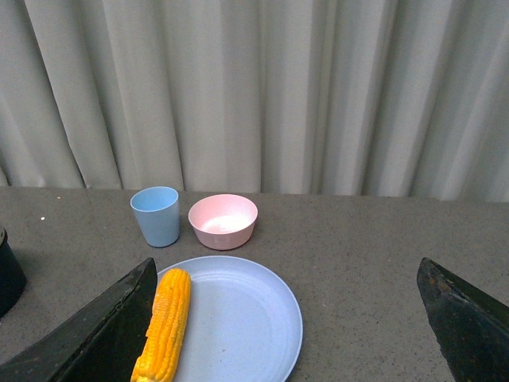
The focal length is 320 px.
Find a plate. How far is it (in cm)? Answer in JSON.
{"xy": [242, 337], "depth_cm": 38.3}
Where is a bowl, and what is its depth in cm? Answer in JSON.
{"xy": [223, 218], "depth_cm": 59.6}
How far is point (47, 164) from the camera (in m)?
0.688
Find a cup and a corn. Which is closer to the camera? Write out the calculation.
Cup: pixel (161, 227), depth ≈ 51.2 cm
Corn: pixel (156, 364), depth ≈ 31.2 cm
Depths: 31.2 < 51.2
Answer: corn
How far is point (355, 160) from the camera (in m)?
0.653
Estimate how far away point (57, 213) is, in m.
0.627
